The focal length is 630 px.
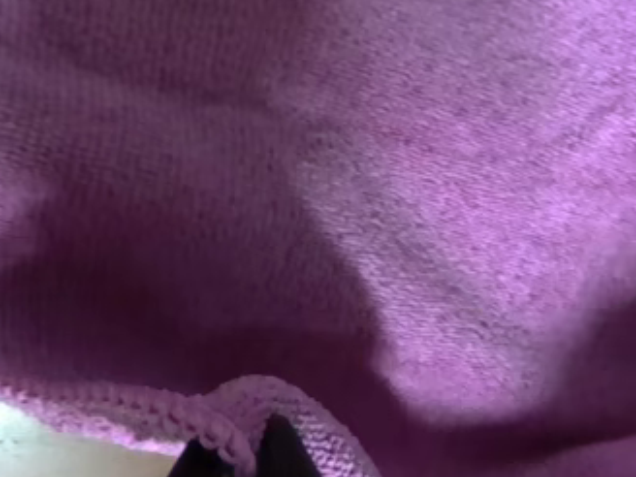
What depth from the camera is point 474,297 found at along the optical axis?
0.16 meters

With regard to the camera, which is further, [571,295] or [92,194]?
[571,295]

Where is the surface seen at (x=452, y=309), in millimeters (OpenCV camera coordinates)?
(33, 17, 162)

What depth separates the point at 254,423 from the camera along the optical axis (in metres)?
0.09

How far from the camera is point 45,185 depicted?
4.52 inches

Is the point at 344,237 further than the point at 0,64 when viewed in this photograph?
Yes

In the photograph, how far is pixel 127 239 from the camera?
12.7 centimetres

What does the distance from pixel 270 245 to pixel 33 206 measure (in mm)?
51

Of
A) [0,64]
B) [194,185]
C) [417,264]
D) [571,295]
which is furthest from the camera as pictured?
[571,295]

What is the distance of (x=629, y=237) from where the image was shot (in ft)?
0.59

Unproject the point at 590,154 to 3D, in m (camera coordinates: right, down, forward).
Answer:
(0.067, -0.021, 0.166)

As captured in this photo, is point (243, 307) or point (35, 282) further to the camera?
point (243, 307)

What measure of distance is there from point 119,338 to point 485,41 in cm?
10.4

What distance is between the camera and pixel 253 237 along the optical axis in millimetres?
137

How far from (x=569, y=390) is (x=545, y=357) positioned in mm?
14

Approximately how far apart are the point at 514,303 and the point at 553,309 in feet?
0.04

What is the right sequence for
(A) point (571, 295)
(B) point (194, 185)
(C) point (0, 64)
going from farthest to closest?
(A) point (571, 295)
(B) point (194, 185)
(C) point (0, 64)

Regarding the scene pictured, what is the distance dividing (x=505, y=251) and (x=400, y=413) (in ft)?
0.16

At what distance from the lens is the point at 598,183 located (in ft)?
0.56

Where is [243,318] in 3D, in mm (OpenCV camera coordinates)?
(-17, 18, 144)

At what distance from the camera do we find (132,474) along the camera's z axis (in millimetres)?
156

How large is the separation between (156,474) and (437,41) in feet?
0.41

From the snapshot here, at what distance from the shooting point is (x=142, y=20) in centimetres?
11.3
